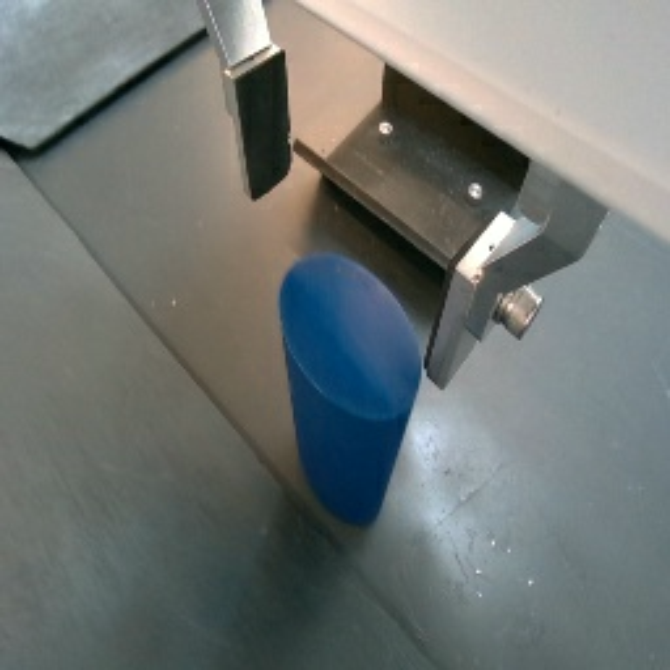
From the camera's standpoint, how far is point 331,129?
1.051 feet

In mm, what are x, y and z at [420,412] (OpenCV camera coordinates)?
(51, 32, 226)

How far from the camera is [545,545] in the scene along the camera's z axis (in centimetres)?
19.7

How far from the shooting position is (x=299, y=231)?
0.28 metres

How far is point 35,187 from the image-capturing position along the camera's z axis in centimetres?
30.0

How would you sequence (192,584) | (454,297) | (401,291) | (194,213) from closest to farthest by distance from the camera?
(454,297) < (192,584) < (401,291) < (194,213)

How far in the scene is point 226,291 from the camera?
26.0cm

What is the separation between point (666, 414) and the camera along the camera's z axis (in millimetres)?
223

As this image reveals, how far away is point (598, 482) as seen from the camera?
0.685 ft

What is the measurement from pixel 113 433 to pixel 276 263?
131 millimetres

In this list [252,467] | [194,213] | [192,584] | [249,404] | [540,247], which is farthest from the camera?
[194,213]

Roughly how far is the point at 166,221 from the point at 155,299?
0.166 feet

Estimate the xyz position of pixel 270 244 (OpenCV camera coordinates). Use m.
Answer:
(-0.038, -0.045, 0.274)

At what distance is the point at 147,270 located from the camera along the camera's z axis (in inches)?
10.53

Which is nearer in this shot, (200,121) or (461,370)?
(461,370)

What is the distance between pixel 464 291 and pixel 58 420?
15.6 cm

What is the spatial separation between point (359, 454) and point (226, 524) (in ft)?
0.21

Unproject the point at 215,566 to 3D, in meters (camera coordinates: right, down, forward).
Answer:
(-0.041, 0.064, 0.150)

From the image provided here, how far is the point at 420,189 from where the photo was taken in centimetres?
28.3

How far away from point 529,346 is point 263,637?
0.19 m

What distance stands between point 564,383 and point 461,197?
112 mm

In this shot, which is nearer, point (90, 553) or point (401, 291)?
point (90, 553)

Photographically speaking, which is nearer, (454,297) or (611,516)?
(454,297)
